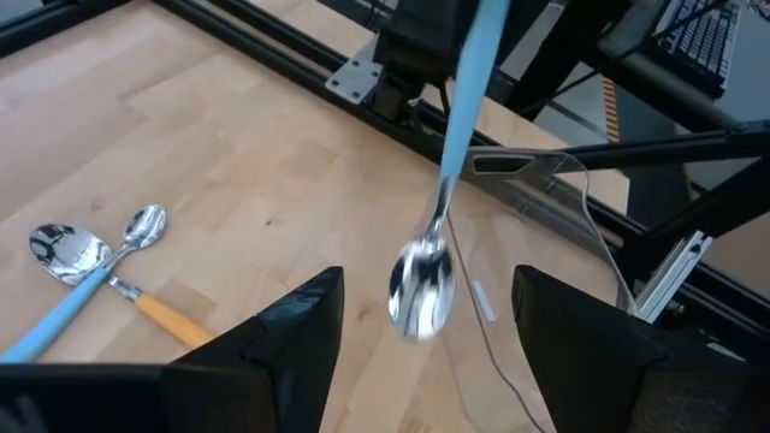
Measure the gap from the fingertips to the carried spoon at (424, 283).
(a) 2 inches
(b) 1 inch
a
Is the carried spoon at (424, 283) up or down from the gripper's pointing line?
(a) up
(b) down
b
